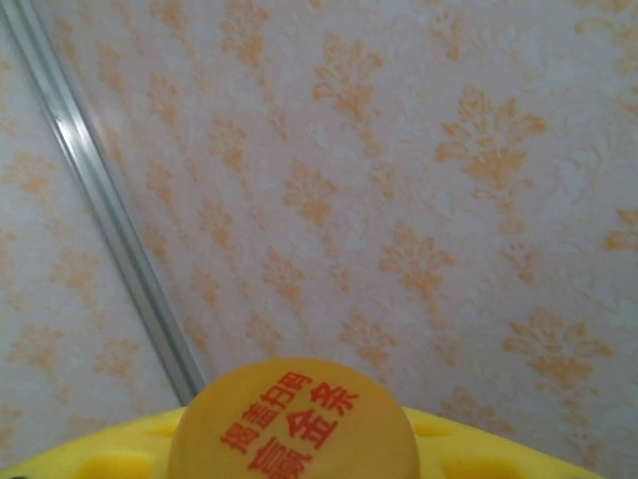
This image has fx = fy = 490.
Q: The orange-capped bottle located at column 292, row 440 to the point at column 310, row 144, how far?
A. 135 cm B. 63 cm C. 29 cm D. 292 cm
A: C
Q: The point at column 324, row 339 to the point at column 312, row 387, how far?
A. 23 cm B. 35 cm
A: B
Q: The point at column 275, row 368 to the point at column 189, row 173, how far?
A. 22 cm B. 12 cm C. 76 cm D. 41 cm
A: D
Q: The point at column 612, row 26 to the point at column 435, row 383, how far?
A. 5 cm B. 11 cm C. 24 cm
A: C
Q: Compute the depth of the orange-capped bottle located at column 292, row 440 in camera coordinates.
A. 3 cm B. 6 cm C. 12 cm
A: B
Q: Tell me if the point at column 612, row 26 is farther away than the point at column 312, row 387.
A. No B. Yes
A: B
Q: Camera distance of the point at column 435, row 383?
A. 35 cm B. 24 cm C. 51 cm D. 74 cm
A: A
